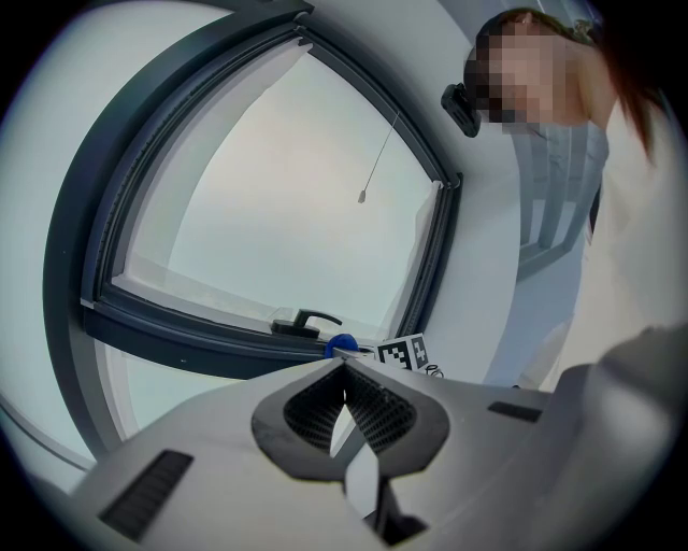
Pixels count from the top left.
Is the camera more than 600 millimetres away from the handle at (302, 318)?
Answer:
No.
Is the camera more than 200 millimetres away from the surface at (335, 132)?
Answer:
Yes.
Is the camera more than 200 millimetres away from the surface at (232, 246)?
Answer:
Yes.
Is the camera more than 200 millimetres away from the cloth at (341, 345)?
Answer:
Yes.
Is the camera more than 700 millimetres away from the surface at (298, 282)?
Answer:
No.
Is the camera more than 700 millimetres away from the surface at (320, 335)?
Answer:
No.
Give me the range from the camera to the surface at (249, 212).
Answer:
284 millimetres.
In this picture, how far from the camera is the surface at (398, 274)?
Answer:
564 millimetres.
